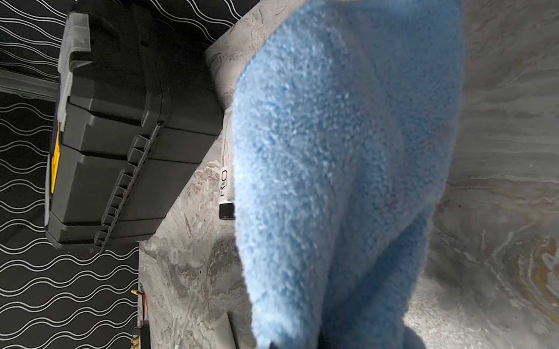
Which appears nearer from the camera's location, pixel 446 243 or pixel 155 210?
pixel 446 243

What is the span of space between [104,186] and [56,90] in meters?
0.424

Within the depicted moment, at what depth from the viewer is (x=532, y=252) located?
0.145m

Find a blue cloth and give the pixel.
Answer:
(341,159)

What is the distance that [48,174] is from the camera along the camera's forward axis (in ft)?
1.758

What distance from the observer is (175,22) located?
46.8 cm

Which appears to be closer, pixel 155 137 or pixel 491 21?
pixel 491 21

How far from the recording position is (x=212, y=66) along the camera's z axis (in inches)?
18.34

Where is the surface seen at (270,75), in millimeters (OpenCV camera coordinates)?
(-2, -27, 80)

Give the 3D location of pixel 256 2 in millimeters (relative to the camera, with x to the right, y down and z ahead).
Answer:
(-32, -242, 413)

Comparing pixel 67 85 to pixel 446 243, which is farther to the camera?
pixel 67 85

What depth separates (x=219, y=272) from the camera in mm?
413

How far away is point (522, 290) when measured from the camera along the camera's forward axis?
5.76 inches

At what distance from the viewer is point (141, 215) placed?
53.1 centimetres

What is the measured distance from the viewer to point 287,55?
7.8 cm

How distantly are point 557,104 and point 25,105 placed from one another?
92.8 cm

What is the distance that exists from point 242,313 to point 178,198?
276 millimetres

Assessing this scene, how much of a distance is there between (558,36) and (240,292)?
0.390 metres
